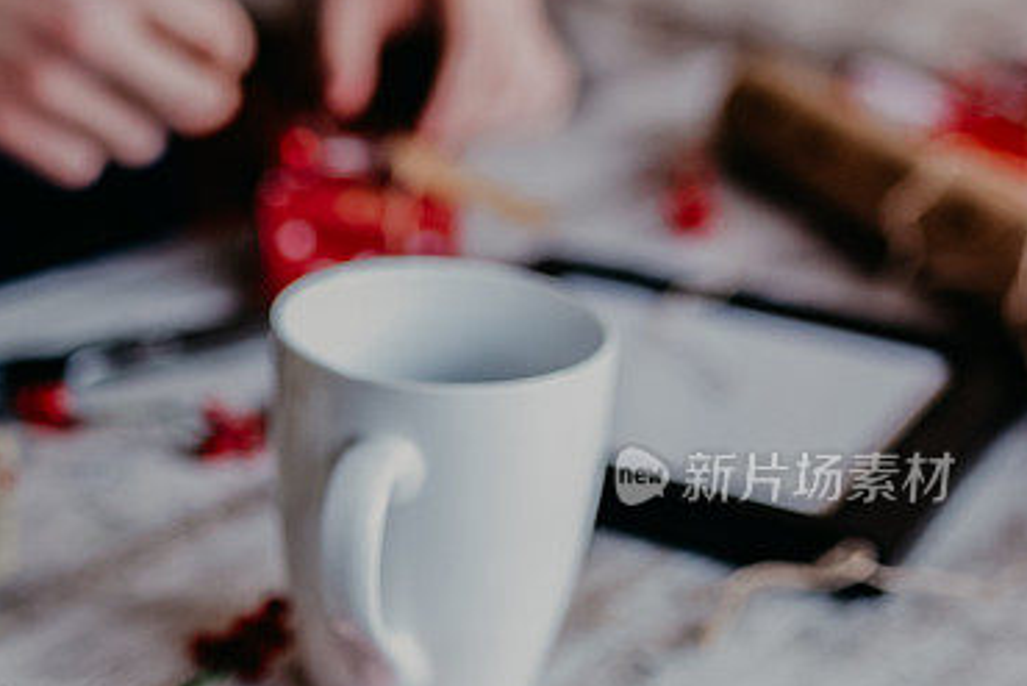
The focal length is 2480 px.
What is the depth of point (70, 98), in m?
0.813
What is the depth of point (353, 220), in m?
0.875
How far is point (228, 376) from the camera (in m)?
0.834
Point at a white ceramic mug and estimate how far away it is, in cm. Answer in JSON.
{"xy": [434, 476], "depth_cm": 59.7}
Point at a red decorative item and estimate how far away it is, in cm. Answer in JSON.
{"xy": [340, 209], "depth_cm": 87.9}
